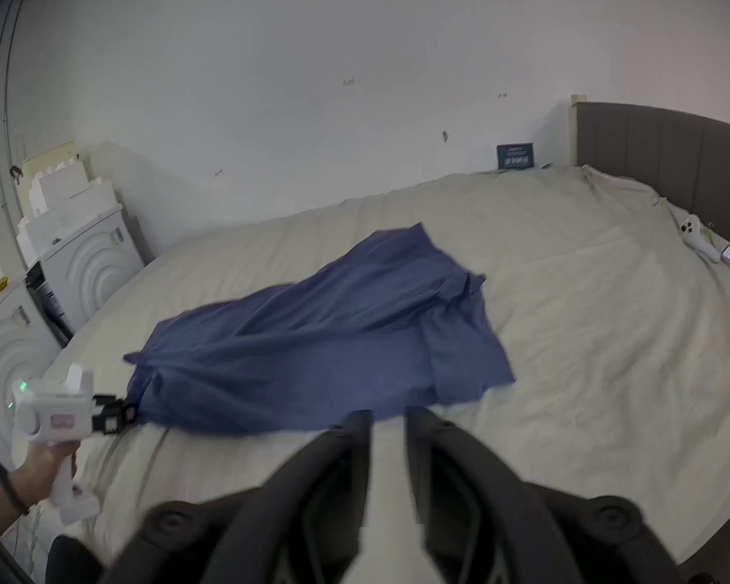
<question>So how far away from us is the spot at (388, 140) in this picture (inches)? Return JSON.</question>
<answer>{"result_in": 40}</answer>
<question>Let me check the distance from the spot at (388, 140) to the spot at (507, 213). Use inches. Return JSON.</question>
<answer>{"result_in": 25}</answer>
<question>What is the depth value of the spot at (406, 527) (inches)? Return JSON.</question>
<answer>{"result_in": 7}</answer>
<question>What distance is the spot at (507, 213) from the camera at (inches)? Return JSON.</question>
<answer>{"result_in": 24}</answer>
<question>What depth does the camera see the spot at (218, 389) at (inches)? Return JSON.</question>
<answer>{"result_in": 13}</answer>
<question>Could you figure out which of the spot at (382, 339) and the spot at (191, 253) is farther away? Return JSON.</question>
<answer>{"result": "spot at (191, 253)"}</answer>
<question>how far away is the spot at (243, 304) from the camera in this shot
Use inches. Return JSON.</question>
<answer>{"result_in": 20}</answer>
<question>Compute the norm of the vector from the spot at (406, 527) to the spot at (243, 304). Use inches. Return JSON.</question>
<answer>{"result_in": 18}</answer>
